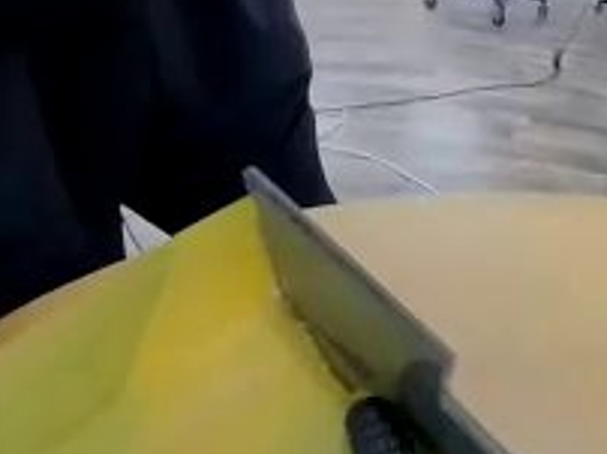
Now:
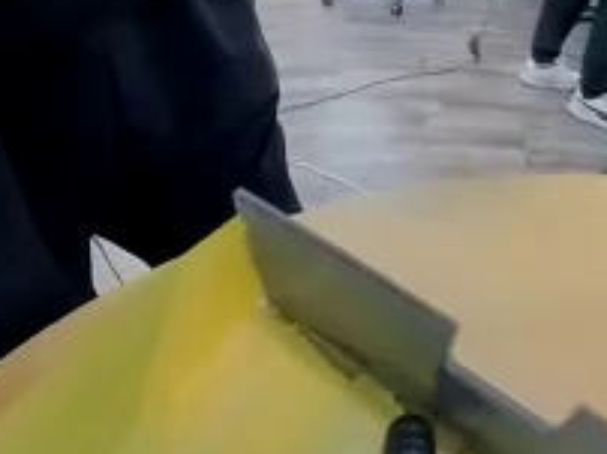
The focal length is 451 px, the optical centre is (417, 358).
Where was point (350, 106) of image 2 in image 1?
[440, 110]
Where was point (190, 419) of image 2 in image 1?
[179, 401]
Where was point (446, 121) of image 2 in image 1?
[533, 137]
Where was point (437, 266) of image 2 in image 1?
[466, 282]
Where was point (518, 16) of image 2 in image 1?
out of view
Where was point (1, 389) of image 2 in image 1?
[16, 338]
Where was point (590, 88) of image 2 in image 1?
out of view
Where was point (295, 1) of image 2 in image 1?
out of view
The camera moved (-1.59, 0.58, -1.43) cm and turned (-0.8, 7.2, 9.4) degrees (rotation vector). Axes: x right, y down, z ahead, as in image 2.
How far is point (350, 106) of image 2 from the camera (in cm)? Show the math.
In image 1: (440, 110)
Lens distortion: too large to triangulate
Depth by eye ≈ 151.7 cm
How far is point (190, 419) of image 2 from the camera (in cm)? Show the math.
In image 1: (179, 401)
Lens distortion: too large to triangulate
Depth by eye ≈ 14.7 cm
